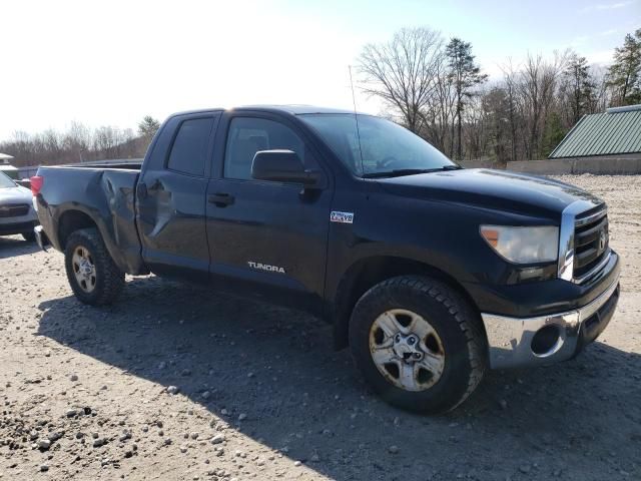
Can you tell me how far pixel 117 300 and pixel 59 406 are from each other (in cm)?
213

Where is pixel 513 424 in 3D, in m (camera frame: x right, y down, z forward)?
(1.13, 1.08, 2.95)

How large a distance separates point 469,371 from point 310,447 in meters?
0.98

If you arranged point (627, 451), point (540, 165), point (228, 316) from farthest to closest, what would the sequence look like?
point (540, 165), point (228, 316), point (627, 451)

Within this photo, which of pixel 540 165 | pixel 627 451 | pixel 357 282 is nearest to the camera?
pixel 627 451

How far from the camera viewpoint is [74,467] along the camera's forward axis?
8.85 feet

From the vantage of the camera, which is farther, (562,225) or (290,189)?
(290,189)

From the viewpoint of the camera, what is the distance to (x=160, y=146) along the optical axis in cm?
455

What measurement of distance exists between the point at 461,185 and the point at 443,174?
43 cm

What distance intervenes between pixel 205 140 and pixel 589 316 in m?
3.08

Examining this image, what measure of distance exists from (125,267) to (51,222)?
4.31 feet

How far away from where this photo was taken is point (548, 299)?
265 cm

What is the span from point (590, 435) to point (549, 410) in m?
0.30

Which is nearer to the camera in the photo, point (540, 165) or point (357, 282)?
point (357, 282)

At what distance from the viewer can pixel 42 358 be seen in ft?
13.7

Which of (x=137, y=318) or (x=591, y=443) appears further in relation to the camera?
(x=137, y=318)

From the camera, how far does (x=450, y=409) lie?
2.94 m

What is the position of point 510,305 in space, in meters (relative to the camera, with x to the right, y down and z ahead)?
(0.99, 0.34, 2.64)

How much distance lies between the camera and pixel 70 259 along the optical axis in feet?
17.6

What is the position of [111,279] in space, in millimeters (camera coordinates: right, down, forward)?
(-2116, 391, 5113)

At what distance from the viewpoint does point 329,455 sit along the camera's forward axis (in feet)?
8.95

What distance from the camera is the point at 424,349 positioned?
2.95m

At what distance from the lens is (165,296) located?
567 cm
